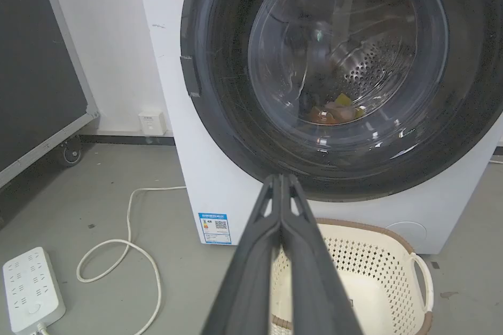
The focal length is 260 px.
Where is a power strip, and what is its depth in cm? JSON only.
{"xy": [33, 294], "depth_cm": 57.1}
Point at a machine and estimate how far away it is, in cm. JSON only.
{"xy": [344, 82], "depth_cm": 46.1}
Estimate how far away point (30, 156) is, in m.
0.811
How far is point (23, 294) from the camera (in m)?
0.570
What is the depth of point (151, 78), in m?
1.022
